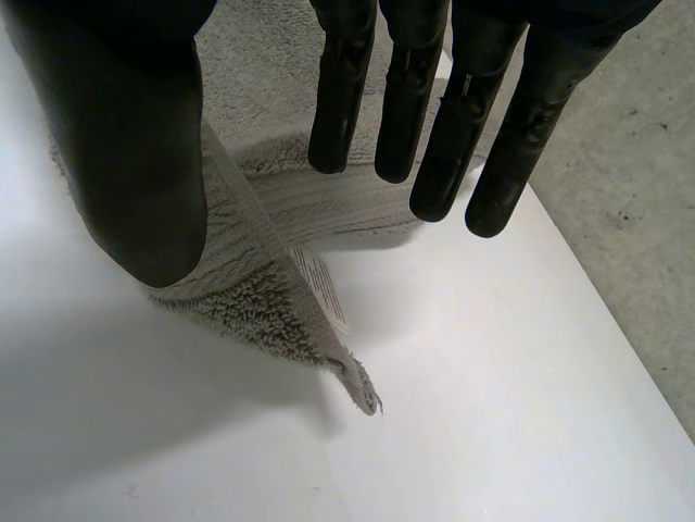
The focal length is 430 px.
Q1. i need the depth for the label
Round it.
A1. approx. 21 centimetres

Q2. Along the viewing direction, how far away is pixel (146, 346)? Round it.
A2. approx. 14 centimetres

